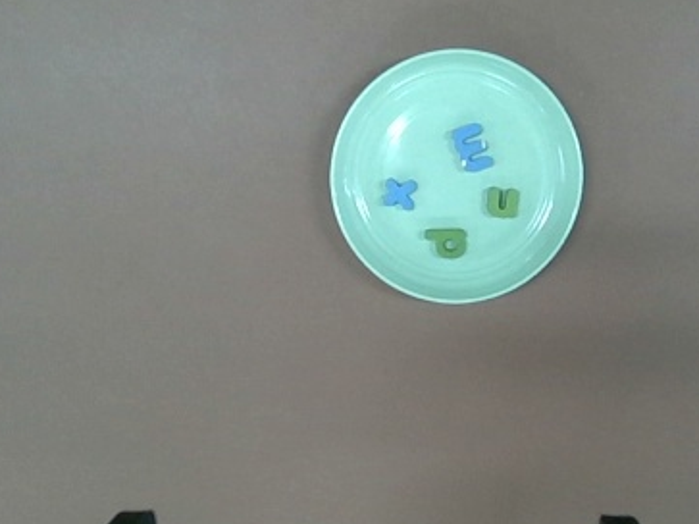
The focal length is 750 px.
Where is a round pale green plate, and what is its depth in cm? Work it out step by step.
Location: (459, 170)
Opposite edges: (367, 265), (546, 87)
Span in pixels = sqrt((546 - 367)**2 + (265 - 87)**2) = 252 px
Actual span ~ 20.0 cm
Depth = focal length * actual span / span in pixels = 750 * 20.0 / 252 = 59.5 cm
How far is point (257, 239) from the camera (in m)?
0.62
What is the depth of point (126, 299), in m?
0.63
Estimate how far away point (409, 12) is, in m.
0.59
